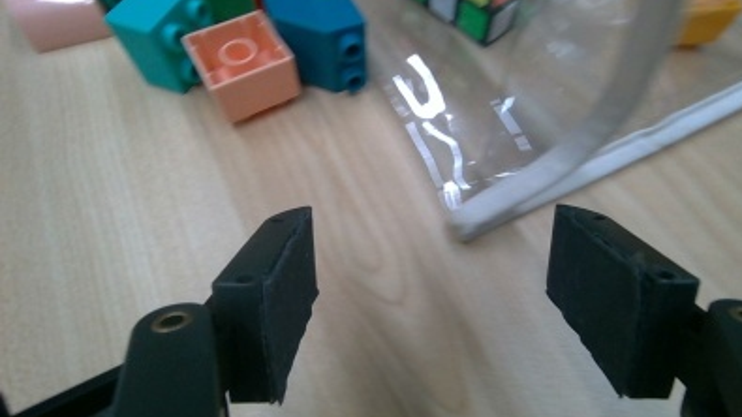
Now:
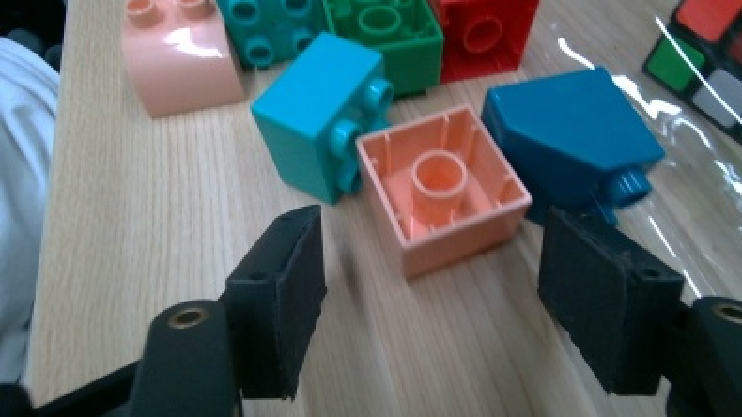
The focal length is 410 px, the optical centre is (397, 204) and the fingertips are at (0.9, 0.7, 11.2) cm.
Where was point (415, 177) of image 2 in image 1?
[224, 55]
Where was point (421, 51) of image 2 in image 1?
out of view
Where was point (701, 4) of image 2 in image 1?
out of view
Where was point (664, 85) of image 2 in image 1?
[416, 0]
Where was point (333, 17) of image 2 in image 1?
out of view
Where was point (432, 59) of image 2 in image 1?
out of view
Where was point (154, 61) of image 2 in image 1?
[34, 7]
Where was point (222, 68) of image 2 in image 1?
[90, 10]
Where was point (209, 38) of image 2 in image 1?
out of view
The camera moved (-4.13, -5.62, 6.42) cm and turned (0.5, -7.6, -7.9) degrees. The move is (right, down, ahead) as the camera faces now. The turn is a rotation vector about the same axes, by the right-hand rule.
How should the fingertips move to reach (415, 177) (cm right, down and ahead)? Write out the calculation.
In image 1: (224, 55)
Lens distortion: small
Corrected for the turn = (224, 55) rotated by (-0.5, 7.6, 7.9) degrees = (306, 47)
Parallax in y = 47 - 177 = -130 px
Pixels from centre = 47 - 204 = -157 px
Depth = (focal length · move down - pixels from centre · move ahead) / parallax = (410 · (-5.62) - (-157) · 6.42) / (-130) = (-2304.2 - (-1007.94)) / (-130) = -1296.26 / (-130) = 10.0 cm
Right of the camera = (x - centre x) · depth / focal length = (415 - 397) · 10.0 / 410 = 0.4 cm
Down from the camera = (y - centre y) · depth / focal length = (177 - 204) · 10.0 / 410 = -0.7 cm
Offset = (right, down, depth) - fingertips = (0.4, -0.7, 10.0) - (0.9, 0.7, 11.2) = (-0.5, -1.4, -1.2) cm
Between the fingers? maybe
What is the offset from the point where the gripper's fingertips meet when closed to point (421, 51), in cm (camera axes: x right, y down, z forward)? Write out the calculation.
In image 1: out of view, so can't triangulate
Estimated depth ≈ 12.0 cm
Right of the camera = (x - centre x) · depth / focal length = (421 - 397) · 12.0 / 410 = 0.7 cm
Down from the camera = (y - centre y) · depth / focal length = (51 - 204) · 12.0 / 410 = -4.5 cm
Offset = (right, down, depth) - fingertips = (0.7, -4.5, 12.0) - (0.9, 0.7, 11.2) = (-0.2, -5.2, 0.8) cm
Between the fingers? no
